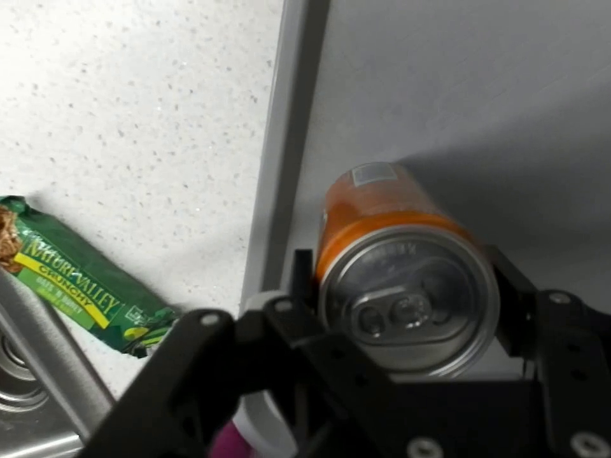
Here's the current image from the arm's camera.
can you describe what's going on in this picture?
a black gripper is at an orange drink can, over a flat grey surface with a raised edge. to the left there's a speckled white counter with a green packet on it, and the corner of a sink shows at the lower left. something white and magenta is partly hidden behind the gripper.
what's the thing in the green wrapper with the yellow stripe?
a nature valley crunchy bar
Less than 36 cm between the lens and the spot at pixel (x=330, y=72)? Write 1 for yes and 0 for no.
1
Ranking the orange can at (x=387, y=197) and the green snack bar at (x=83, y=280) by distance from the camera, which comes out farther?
The green snack bar
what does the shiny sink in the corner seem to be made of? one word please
metal
